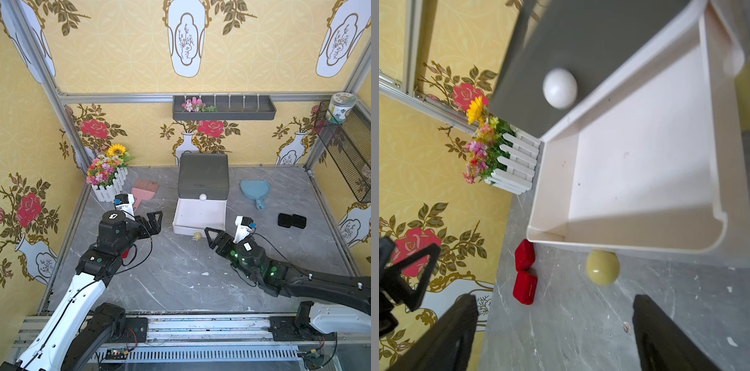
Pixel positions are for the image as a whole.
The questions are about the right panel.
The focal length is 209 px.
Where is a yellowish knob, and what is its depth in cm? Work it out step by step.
Pixel: (602, 268)
Endpoints: (586, 266), (619, 268)
Apparent span = √((619 − 586)² + (268 − 266)²) = 33 px
Actual span ≈ 2.8 cm
Distance from the camera = focal length × actual span / apparent span = 209 × 2.8 / 33 = 17.7 cm
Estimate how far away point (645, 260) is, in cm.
25.3
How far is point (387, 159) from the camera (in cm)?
62.7
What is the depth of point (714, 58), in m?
0.13
